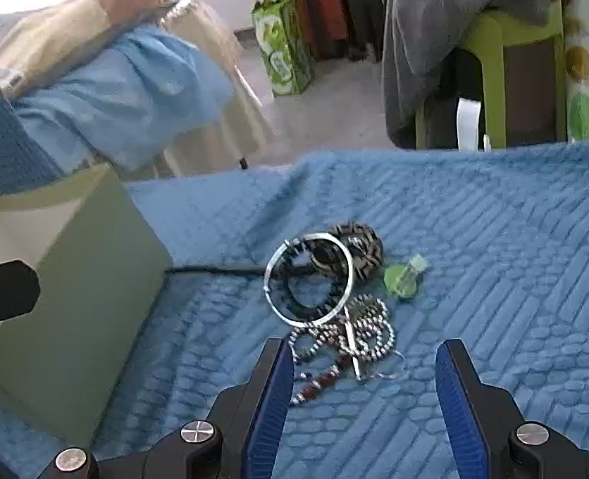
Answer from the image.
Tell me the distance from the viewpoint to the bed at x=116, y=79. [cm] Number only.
66.0
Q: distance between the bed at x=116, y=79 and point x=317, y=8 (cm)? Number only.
119.6
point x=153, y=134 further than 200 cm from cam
nope
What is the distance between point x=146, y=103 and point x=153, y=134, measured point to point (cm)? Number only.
5.9
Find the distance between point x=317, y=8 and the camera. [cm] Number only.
157.9
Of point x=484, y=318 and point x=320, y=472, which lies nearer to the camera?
point x=320, y=472
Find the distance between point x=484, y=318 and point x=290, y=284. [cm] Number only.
14.0
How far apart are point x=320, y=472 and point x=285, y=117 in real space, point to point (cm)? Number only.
136.7
